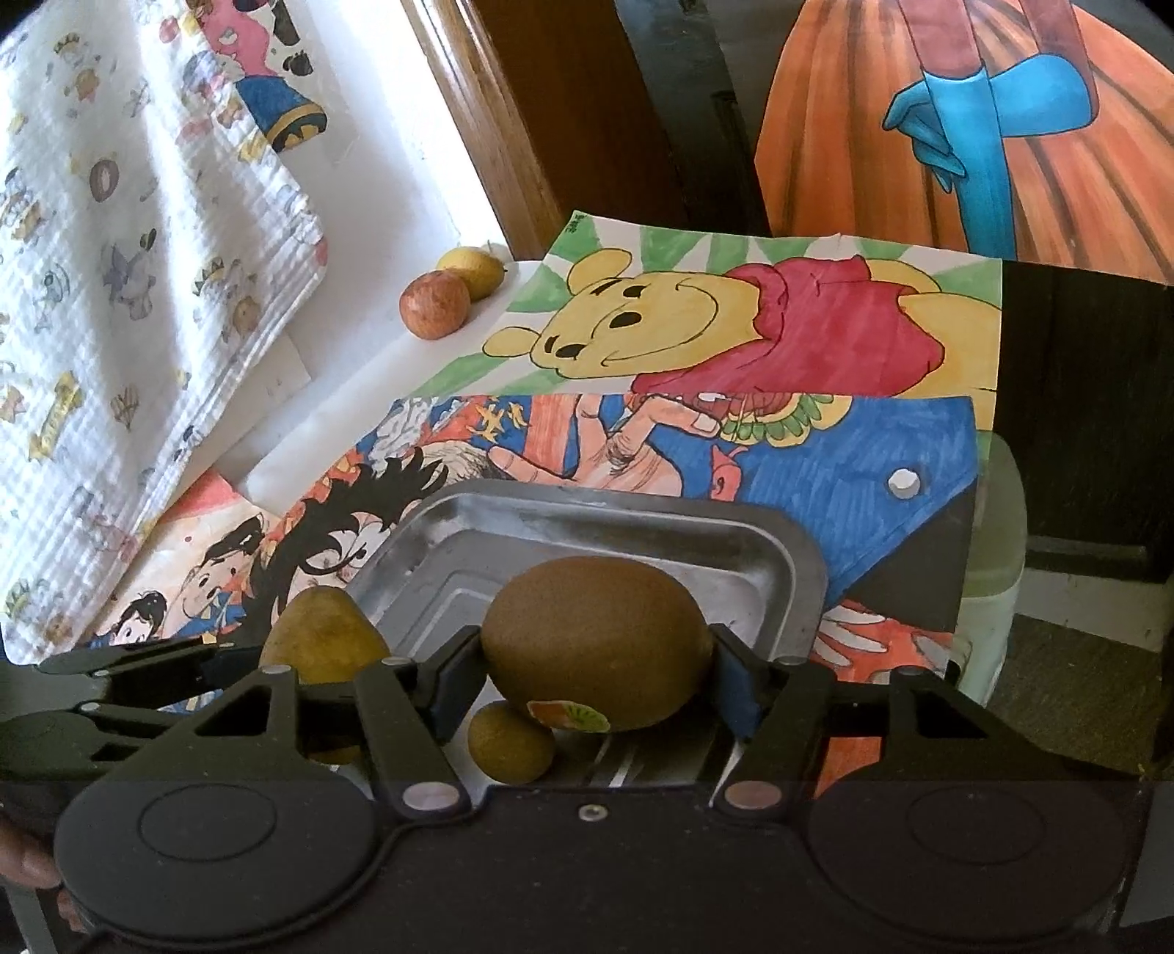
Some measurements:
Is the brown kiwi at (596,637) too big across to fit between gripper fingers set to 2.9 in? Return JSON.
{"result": false}
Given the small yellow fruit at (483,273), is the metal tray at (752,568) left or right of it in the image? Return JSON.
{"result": "right"}
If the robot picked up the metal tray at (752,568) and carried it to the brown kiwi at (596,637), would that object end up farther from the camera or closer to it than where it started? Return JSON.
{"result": "closer"}
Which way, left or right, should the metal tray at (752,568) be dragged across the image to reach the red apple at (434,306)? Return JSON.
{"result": "left"}
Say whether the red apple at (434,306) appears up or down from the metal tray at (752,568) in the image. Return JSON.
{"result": "up"}
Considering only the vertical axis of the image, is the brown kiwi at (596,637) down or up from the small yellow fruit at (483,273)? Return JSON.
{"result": "down"}
